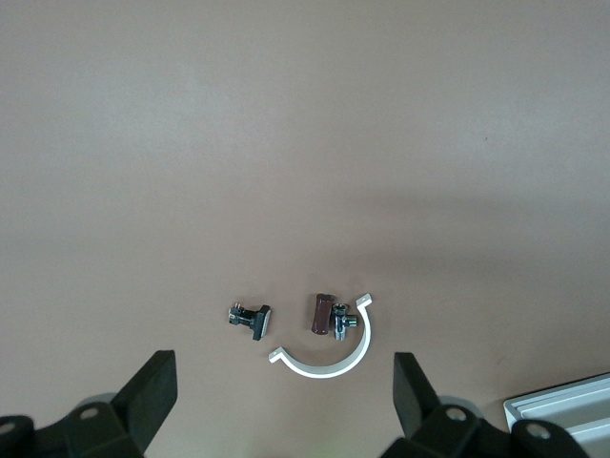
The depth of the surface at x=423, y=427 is ten centimetres.
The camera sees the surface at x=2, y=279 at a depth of sixty centimetres.
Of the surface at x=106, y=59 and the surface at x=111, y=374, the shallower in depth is the surface at x=106, y=59.
